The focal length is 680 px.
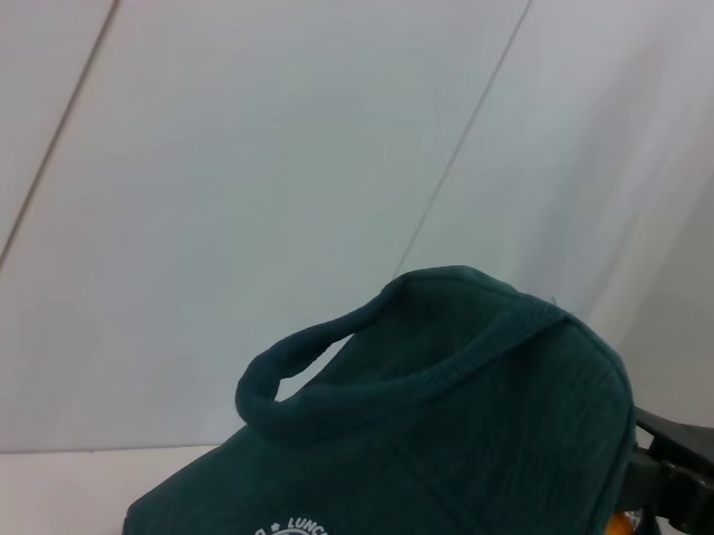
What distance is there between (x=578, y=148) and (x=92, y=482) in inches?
24.26

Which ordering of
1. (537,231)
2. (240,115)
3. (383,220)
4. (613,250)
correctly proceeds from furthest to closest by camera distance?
(613,250) > (537,231) > (383,220) > (240,115)

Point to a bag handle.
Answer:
(357,405)

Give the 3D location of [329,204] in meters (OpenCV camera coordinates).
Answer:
(-0.014, -0.048, 0.495)

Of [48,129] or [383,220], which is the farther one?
[383,220]

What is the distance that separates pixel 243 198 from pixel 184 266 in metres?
0.057

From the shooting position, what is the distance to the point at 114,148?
353 mm

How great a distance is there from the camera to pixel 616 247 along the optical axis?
1044 mm

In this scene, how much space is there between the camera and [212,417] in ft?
1.671

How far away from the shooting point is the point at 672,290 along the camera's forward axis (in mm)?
1339

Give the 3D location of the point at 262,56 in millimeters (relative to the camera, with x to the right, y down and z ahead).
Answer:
(-50, -124, 395)

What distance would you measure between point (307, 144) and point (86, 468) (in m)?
0.242

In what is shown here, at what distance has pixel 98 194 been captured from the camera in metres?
0.358

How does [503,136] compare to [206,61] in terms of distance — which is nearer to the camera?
[206,61]

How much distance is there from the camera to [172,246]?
0.408 meters

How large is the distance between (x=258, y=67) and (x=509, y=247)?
0.437m

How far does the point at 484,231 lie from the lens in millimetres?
695

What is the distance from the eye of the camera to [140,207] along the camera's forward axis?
1.245ft
